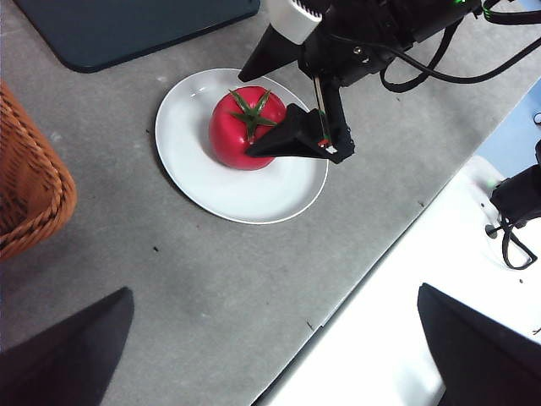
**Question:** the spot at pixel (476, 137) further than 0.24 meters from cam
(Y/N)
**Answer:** Y

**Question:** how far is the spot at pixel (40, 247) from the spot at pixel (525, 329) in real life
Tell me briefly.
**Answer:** I get 0.526 meters.

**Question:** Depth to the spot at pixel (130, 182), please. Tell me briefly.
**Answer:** Close to 0.358 meters.

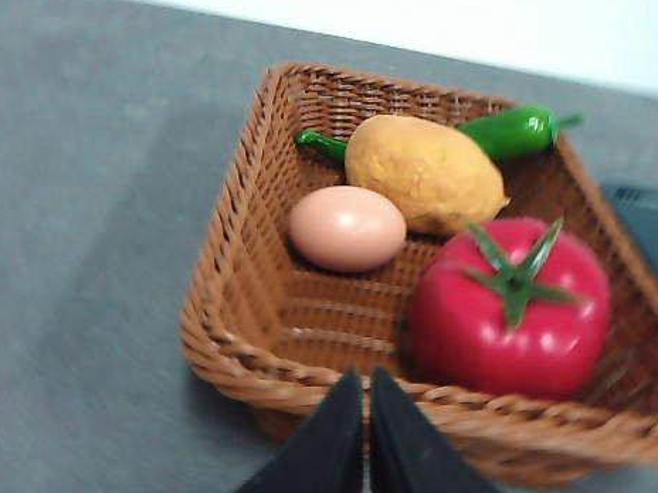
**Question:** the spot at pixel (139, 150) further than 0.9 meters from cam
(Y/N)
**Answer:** N

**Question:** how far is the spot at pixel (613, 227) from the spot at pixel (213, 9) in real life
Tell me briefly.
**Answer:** I get 0.512 meters.

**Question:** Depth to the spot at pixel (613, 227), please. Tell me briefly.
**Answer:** Close to 0.318 meters.

